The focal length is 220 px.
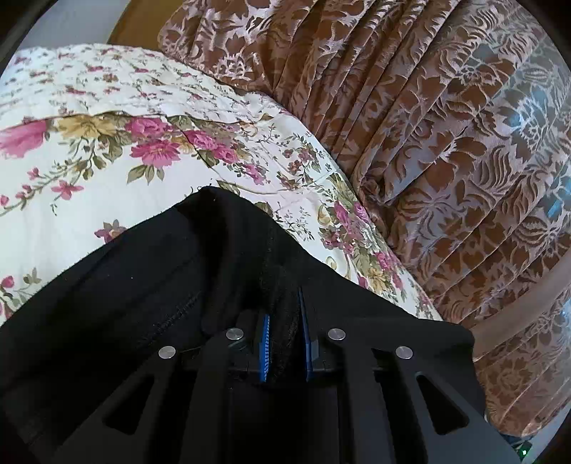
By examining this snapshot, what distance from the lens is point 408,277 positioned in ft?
1.223

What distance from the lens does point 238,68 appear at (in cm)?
34.8

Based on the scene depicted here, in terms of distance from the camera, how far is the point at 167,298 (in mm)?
92

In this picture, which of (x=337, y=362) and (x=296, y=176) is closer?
(x=337, y=362)

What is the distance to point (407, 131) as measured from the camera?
0.979 feet

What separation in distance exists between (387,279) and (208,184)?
10.41 inches

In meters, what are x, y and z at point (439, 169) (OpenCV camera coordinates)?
(0.273, -0.123, 0.306)

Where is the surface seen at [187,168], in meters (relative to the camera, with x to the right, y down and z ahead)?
(-0.079, -0.057, 0.159)

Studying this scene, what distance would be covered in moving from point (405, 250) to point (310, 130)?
31.3 cm

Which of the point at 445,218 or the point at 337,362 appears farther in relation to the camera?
the point at 445,218

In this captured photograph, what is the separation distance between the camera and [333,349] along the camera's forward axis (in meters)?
0.073

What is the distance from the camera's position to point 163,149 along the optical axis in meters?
0.148

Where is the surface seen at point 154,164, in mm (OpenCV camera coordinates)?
(-96, -55, 135)

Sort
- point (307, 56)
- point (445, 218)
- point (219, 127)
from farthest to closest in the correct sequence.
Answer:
point (445, 218) > point (307, 56) > point (219, 127)

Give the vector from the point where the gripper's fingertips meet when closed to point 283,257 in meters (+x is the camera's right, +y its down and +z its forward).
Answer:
(-0.001, -0.022, 0.015)

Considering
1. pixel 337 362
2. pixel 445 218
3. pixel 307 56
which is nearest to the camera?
pixel 337 362

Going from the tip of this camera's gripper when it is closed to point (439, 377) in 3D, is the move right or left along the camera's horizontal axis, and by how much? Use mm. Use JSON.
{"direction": "right", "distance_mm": 51}

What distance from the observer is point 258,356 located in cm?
7.0

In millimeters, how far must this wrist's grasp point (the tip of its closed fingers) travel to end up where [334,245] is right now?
134

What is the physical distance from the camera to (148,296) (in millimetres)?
86

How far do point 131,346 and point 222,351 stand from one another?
0.043 m

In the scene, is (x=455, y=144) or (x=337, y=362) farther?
(x=455, y=144)

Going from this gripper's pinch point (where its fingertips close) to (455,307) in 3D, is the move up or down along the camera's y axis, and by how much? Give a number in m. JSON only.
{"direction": "down", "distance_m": 0.133}

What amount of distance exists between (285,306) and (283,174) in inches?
7.91

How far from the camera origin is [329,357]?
0.229ft

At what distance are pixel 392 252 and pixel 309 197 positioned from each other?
24.5 cm

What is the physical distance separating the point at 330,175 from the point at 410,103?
0.651 ft
